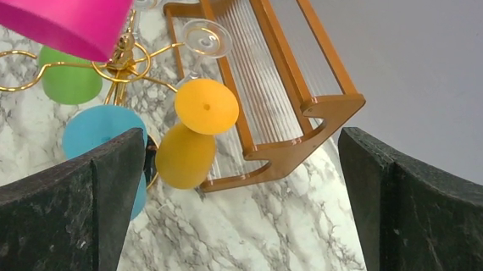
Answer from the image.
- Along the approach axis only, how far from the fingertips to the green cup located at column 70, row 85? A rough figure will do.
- 23 centimetres
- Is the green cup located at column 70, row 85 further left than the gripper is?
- yes
